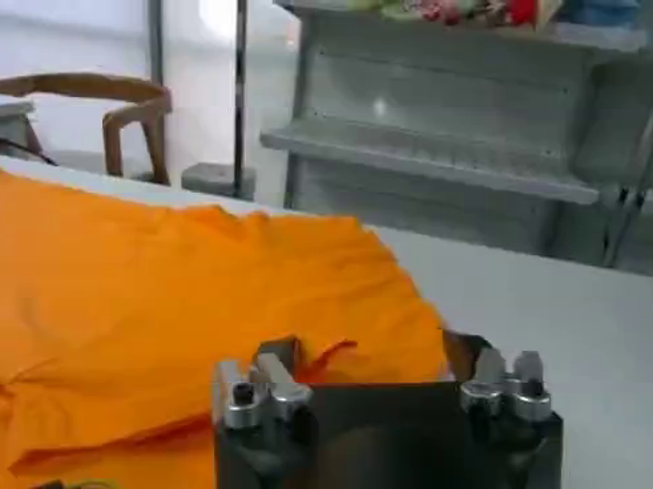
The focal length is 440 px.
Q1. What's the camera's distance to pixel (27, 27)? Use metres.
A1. ~2.005m

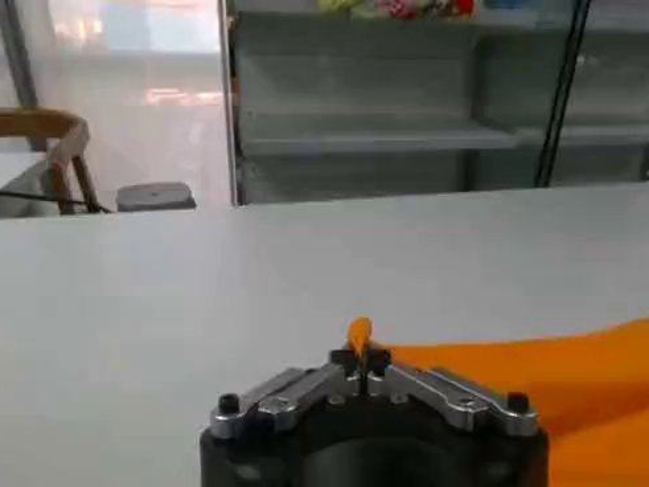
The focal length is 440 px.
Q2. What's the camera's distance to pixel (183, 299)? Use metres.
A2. ~0.367m

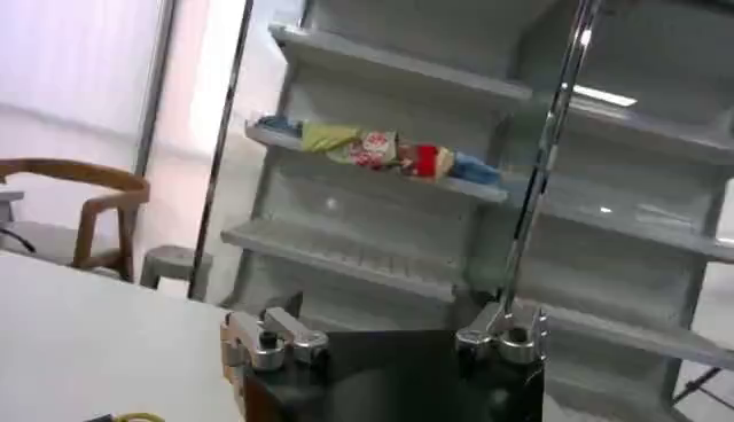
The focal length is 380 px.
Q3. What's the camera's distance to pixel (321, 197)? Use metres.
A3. ~1.614m

